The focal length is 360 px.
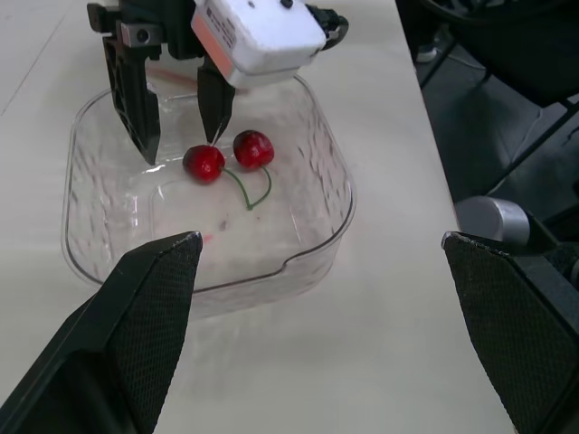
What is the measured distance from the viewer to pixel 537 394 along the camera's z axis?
0.064m

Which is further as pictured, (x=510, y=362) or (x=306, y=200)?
(x=306, y=200)

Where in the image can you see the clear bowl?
(336, 207)

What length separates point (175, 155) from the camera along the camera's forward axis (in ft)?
0.947

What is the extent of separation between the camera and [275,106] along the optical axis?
1.083 ft

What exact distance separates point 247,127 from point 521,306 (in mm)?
278

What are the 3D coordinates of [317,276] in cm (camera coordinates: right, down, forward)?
(1.9, 4.1, 24.5)

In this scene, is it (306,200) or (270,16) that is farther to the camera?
(306,200)

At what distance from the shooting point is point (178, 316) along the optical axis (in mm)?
83

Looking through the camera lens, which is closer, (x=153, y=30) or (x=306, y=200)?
(x=153, y=30)

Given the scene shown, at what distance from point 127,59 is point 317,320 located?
0.184 meters

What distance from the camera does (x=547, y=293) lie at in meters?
0.063

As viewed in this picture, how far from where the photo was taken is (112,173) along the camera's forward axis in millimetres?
255

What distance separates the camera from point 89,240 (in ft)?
0.739

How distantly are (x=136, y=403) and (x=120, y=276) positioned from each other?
0.023m

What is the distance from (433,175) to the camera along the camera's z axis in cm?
30.1

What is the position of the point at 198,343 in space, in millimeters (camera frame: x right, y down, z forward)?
(-57, 78, 219)

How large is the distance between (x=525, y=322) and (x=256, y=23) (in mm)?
129
